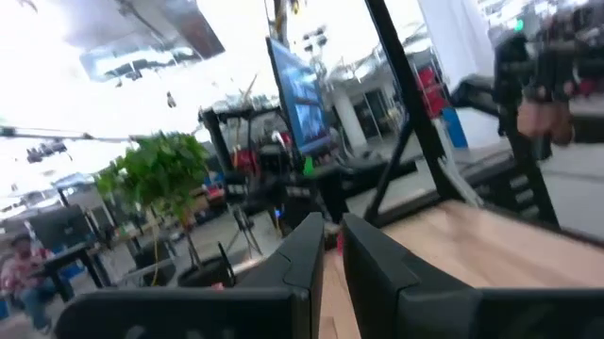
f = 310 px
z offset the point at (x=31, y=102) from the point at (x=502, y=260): 10.1 ft
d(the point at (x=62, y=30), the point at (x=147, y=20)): 2.7 ft
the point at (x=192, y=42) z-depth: 11.8 ft
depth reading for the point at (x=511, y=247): 1.3 ft
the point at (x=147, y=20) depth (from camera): 11.2 ft
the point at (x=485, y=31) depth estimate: 9.6 ft
